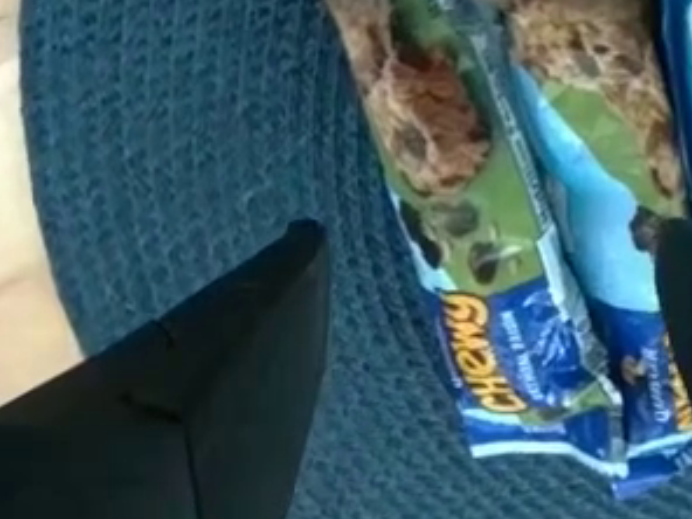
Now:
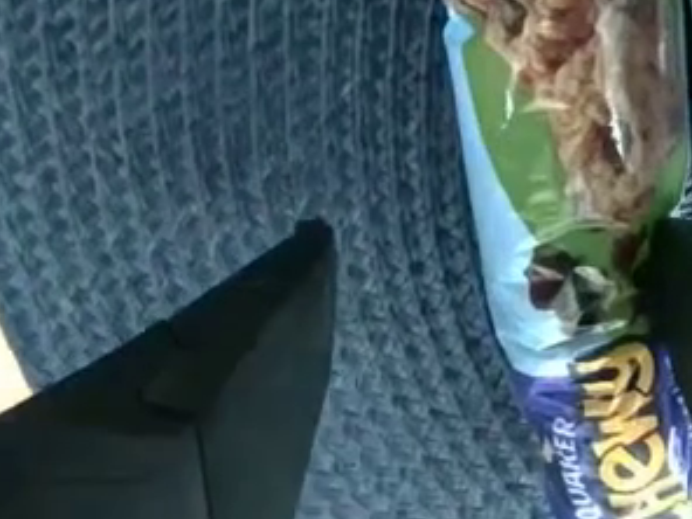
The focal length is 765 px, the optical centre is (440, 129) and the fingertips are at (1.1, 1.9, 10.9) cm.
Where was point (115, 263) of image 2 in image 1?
[144, 260]
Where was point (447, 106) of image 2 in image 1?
[370, 153]
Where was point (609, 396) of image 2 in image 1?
[457, 319]
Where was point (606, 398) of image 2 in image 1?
[456, 320]
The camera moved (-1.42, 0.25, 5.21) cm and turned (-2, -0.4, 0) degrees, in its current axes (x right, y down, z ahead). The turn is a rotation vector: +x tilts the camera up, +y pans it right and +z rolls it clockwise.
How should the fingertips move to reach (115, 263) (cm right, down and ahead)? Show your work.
Match in image 1: (144, 260)
Lens distortion: small
Without the rotation = (144, 260) rotated by (2, 0.4, 0) degrees = (152, 232)
Disparity in x = 152 - 115 = 37 px
Pixels from centre = 152 - 440 = -288 px
Depth = (focal length * move right - pixels from centre * move ahead) / disparity = (765 * (-1.42) - (-288) * 5.21) / 37 = (-1086.3 - (-1500.48)) / 37 = 414.18 / 37 = 11.2 cm
Right of the camera = (x - centre x) * depth / focal length = (115 - 440) * 11.2 / 765 = -4.8 cm
Down from the camera = (y - centre y) * depth / focal length = (263 - 129) * 11.2 / 765 = 2.0 cm
Offset = (right, down, depth) - fingertips = (-4.8, 2.0, 11.2) - (1.1, 1.9, 10.9) = (-5.9, 0.1, 0.3) cm
Between the fingers? no
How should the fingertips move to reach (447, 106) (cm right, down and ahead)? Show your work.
Match in image 1: (370, 153)
Lens distortion: small
Without the rotation = (370, 153) rotated by (2, 0.4, 0) degrees = (375, 126)
Disparity in x = 375 - 447 = -72 px
Pixels from centre = 375 - 440 = -65 px
Depth = (focal length * move right - pixels from centre * move ahead) / disparity = (765 * (-1.42) - (-65) * 5.21) / (-72) = (-1086.3 - (-338.65)) / (-72) = -747.65 / (-72) = 10.4 cm
Right of the camera = (x - centre x) * depth / focal length = (447 - 440) * 10.4 / 765 = 0.1 cm
Down from the camera = (y - centre y) * depth / focal length = (106 - 129) * 10.4 / 765 = -0.3 cm
Offset = (right, down, depth) - fingertips = (0.1, -0.3, 10.4) - (1.1, 1.9, 10.9) = (-1.0, -2.2, -0.5) cm
Between the fingers? no
